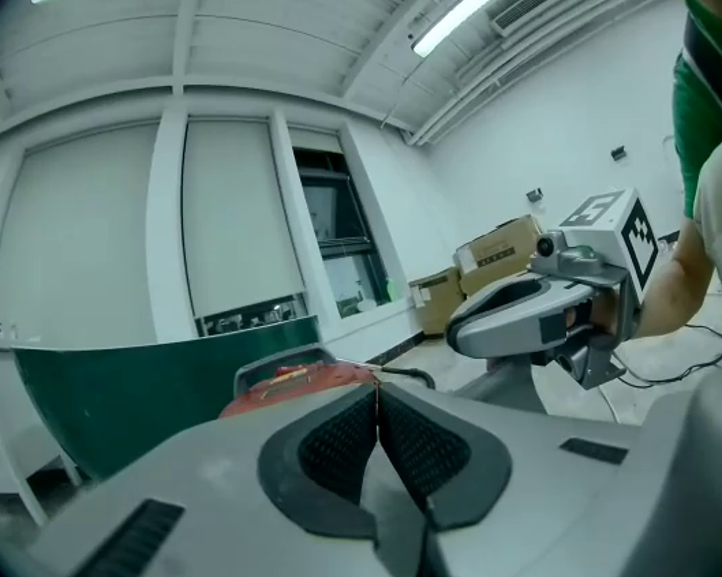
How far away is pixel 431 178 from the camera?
2.606 m

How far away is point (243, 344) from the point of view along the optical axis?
1.810ft

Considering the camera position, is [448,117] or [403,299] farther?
[448,117]

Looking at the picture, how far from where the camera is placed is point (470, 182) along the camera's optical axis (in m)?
2.373

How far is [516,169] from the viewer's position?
1891mm

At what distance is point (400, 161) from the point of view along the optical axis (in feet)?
7.578

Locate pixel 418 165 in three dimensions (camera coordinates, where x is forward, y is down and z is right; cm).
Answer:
(250.6, -168.5, 77.2)

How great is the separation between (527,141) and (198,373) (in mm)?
3332

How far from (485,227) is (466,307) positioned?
2.807 meters

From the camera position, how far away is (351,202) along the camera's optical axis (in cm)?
210.8

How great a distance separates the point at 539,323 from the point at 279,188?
1.888 metres

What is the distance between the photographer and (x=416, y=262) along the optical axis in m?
1.956

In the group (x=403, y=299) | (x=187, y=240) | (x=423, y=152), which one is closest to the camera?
(x=187, y=240)

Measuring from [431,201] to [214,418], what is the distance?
2.783 meters

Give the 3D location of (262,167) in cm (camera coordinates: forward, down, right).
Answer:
(153.9, -103.9, -85.5)

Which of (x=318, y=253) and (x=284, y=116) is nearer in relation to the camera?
(x=318, y=253)

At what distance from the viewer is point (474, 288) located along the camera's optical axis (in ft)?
4.006

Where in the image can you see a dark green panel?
[137, 392]
